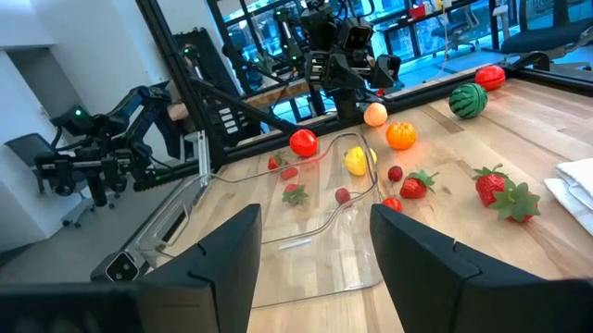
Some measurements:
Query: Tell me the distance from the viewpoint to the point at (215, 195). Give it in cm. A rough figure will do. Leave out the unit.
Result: 64
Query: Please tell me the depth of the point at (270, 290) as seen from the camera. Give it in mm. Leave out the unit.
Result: 333
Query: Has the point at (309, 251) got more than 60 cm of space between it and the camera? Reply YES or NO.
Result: NO
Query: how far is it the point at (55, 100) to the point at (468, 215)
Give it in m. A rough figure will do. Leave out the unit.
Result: 4.35
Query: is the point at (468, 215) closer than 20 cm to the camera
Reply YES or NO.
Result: NO
